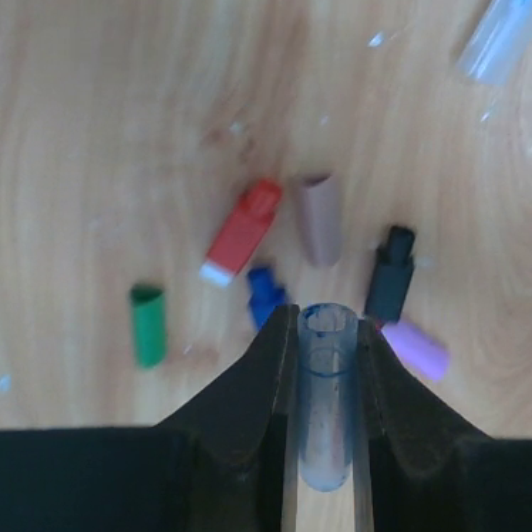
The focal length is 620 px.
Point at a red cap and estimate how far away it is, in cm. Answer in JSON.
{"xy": [249, 221], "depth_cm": 19.7}
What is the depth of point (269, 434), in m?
0.08
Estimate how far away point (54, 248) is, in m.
0.22
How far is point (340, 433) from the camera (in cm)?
11.9
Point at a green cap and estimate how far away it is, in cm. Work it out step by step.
Pixel: (148, 332)
Endpoints: (146, 284), (150, 367)
Size in the image = sqrt((150 - 146)**2 + (367 - 284)**2) = 83 px
Physical size ~ 3.1 cm
Depth = focal length * physical size / size in the image = 620 * 3.1 / 83 = 23.2 cm
